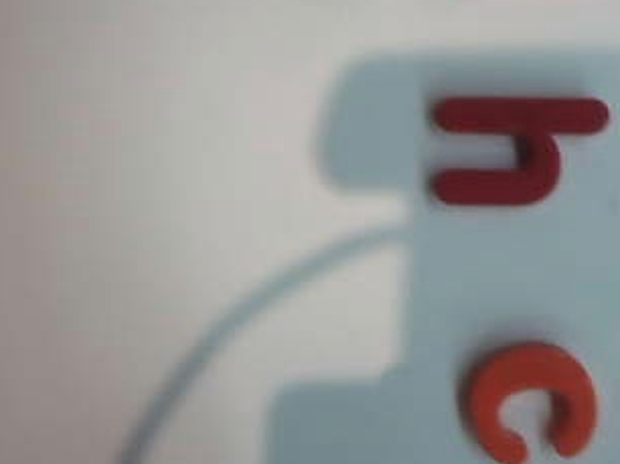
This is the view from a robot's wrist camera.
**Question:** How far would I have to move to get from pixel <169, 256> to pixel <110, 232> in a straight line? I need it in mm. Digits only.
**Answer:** 12

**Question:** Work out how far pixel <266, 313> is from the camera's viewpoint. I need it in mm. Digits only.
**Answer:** 181

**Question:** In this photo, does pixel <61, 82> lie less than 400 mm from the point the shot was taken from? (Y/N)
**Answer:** Y

